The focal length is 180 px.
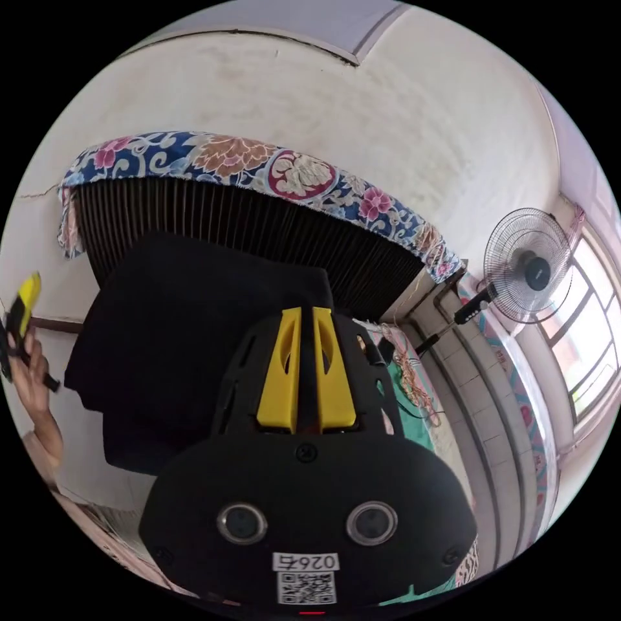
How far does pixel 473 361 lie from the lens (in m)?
1.125

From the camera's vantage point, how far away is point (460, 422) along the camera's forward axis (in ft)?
3.643
